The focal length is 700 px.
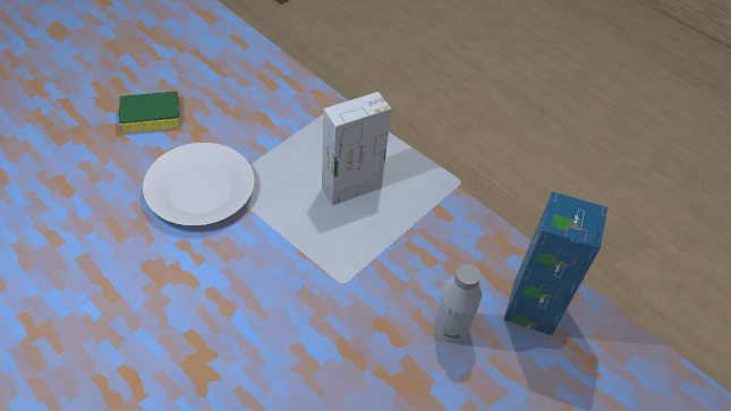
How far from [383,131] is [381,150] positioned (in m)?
0.037

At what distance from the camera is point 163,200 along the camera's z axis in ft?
3.491

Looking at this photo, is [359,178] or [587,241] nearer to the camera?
[587,241]

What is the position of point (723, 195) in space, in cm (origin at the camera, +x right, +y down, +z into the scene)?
(103.5, -2.9, 211.8)

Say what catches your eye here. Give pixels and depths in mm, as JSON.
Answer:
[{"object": "plate", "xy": [198, 183], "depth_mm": 1097}, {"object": "box", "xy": [555, 262], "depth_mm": 857}, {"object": "bottle", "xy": [458, 305], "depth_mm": 881}]

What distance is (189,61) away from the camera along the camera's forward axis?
1290 millimetres

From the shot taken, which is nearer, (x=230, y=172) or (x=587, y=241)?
(x=587, y=241)

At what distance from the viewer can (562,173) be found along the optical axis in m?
2.134

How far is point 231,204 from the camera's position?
106.6cm

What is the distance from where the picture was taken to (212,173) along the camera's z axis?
1.113 meters

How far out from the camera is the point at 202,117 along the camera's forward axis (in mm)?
1199

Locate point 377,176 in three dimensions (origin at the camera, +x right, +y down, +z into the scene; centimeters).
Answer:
(1.9, -4.5, 109.1)

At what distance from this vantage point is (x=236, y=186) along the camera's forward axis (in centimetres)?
109.4

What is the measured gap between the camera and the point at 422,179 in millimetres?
1138

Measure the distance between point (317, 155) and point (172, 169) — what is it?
0.235 m

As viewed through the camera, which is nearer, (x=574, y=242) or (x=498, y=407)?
(x=574, y=242)

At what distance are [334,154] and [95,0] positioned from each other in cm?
72.0

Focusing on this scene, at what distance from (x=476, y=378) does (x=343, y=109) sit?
0.404 m
